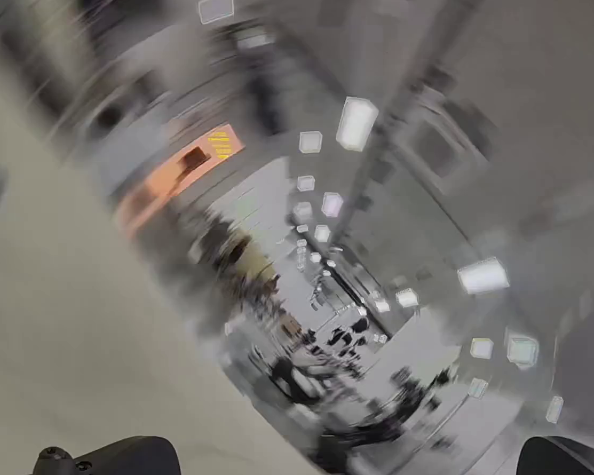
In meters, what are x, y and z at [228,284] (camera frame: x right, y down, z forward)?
(-1.715, 1.102, 7.367)

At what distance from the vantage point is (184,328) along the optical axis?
97.7 centimetres

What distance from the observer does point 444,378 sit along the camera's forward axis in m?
2.415

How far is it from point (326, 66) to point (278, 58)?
1553 millimetres

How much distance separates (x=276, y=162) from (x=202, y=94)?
2.784 m

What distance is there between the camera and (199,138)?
815.1 centimetres

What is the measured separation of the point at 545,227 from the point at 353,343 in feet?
14.068

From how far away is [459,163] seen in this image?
319.9 cm

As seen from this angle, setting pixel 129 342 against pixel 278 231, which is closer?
pixel 129 342

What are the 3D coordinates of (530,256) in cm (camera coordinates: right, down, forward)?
(491.3, 18.5, 515.0)

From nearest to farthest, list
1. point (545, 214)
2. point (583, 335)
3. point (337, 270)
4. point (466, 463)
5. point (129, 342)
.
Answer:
point (129, 342) → point (583, 335) → point (466, 463) → point (545, 214) → point (337, 270)

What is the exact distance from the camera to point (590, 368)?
86.1 centimetres

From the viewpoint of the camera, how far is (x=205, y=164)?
798.6 centimetres

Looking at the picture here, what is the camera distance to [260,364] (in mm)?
4042

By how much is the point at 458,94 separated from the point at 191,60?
20.942 ft

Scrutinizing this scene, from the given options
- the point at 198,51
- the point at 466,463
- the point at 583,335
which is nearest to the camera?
the point at 583,335

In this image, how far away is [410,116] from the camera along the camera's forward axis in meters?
3.453

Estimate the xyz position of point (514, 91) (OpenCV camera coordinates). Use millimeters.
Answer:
(3213, -2515, 3646)

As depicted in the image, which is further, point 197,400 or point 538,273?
point 538,273

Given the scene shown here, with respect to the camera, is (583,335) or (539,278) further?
(539,278)

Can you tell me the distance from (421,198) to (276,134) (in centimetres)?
421.5

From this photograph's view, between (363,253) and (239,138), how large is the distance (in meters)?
5.329

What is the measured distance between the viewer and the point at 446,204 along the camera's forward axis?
682.0 cm
